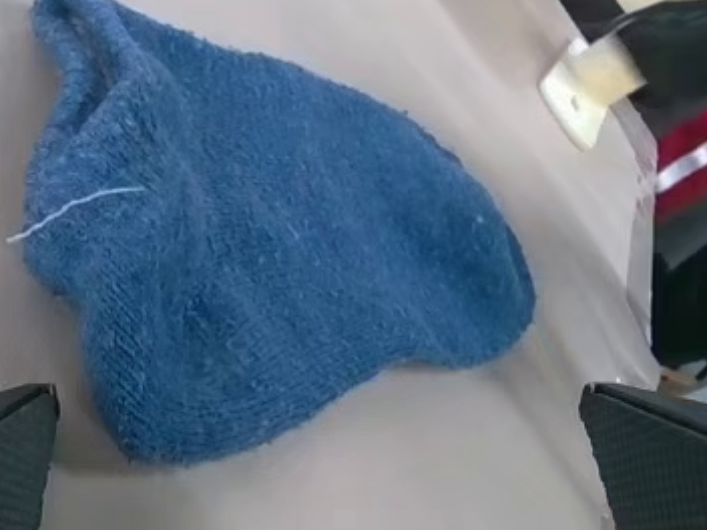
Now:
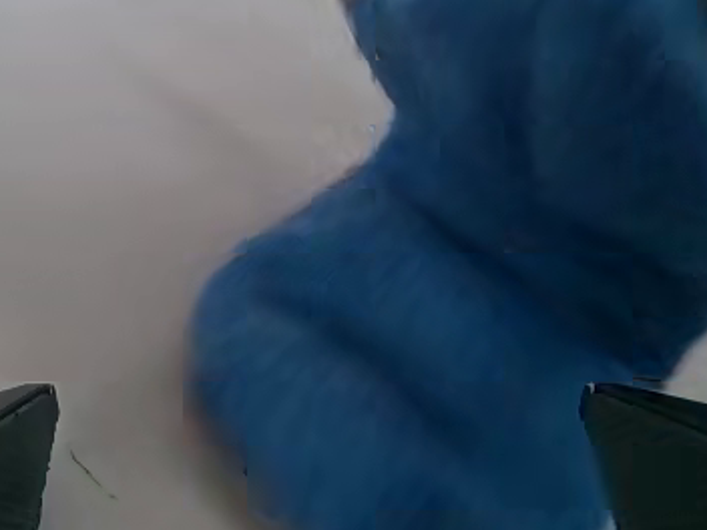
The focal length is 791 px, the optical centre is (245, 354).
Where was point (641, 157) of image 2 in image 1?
moved
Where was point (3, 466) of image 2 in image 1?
on the gripper
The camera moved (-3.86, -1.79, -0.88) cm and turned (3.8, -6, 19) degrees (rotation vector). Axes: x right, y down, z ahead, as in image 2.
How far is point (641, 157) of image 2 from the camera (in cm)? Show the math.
Same point in image 1: it moved, so can't triangulate
Depth ≈ 9.7 cm
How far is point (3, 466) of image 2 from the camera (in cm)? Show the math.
Same point in image 1: it moves with the camera, so can't triangulate
Depth ≈ 8.1 cm
